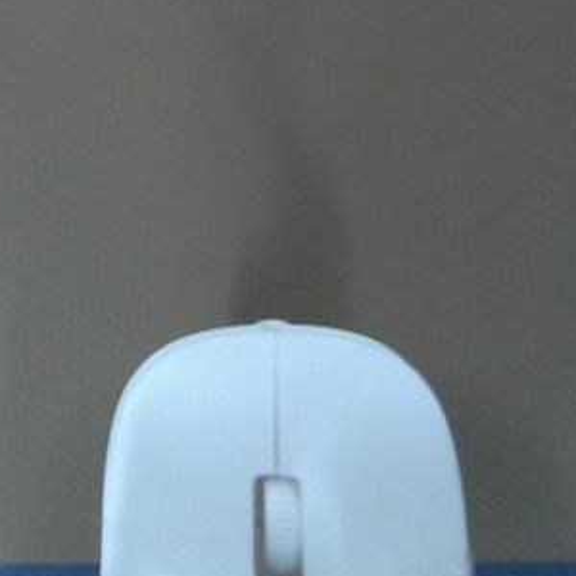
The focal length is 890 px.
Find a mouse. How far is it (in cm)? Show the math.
Location: (285, 480)
Endpoints: (104, 470), (459, 470)
Apparent span = 459 − 104 = 355 px
Physical span ≈ 4.8 cm
Depth = focal length × physical span / apparent span = 890 × 4.8 / 355 = 12.0 cm
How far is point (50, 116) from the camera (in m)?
0.16
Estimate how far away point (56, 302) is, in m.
0.17
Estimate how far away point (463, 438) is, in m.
0.17
